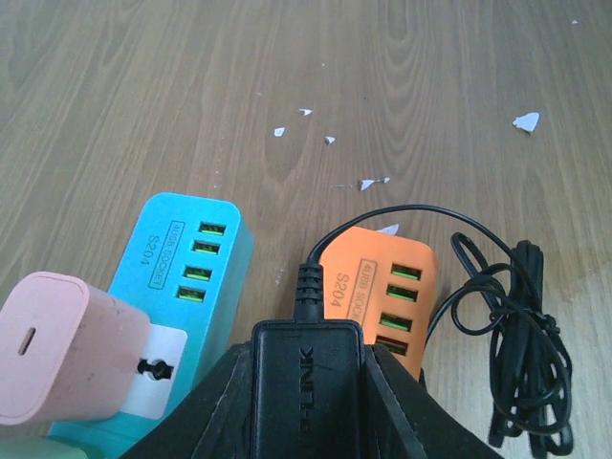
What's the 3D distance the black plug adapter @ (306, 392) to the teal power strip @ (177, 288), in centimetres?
9.8 centimetres

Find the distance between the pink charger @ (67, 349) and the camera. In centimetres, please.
10.8 centimetres

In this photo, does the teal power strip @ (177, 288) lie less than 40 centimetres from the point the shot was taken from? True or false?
true

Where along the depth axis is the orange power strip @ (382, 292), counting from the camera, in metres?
0.154 metres

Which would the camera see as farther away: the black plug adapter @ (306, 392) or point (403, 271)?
point (403, 271)

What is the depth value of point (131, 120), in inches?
9.5 inches

